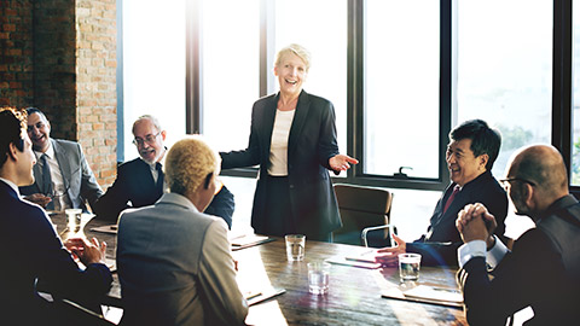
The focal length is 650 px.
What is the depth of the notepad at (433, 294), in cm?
232.4
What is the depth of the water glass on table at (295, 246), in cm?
289.3
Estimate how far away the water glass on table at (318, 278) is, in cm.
236.1
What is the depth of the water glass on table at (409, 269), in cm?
251.8
